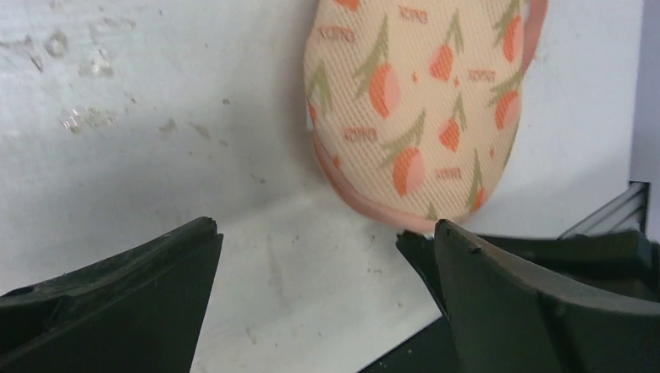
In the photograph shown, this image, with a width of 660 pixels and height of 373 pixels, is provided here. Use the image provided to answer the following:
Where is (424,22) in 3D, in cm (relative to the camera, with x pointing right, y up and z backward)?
(5.3, 9.2, -20.3)

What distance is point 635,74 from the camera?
480 mm

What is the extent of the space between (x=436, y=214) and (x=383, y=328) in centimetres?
13.3

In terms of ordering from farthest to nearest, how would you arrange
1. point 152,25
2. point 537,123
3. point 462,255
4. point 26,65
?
point 537,123
point 152,25
point 26,65
point 462,255

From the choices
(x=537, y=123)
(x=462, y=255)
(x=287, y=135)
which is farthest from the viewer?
(x=537, y=123)

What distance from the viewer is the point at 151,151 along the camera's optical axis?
18.6cm

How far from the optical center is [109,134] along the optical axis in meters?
0.17

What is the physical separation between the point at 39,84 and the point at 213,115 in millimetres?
75

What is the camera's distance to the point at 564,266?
0.608ft

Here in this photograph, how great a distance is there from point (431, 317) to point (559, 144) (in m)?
0.25

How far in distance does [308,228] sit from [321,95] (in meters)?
0.10

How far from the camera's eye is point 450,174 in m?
0.22

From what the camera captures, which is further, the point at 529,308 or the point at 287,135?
the point at 287,135

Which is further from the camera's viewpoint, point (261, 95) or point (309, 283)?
point (309, 283)

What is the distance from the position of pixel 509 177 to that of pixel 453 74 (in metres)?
0.19

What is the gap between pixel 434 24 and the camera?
20.7 cm

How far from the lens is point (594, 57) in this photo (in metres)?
0.41

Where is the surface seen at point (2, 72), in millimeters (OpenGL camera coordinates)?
(-135, 47, -151)

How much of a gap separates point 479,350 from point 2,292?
0.647 feet

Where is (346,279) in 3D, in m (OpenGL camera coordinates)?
(0.012, -0.068, -0.270)

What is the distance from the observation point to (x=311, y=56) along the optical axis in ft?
0.59

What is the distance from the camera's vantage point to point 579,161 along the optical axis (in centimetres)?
43.5

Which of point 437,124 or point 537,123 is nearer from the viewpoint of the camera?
point 437,124
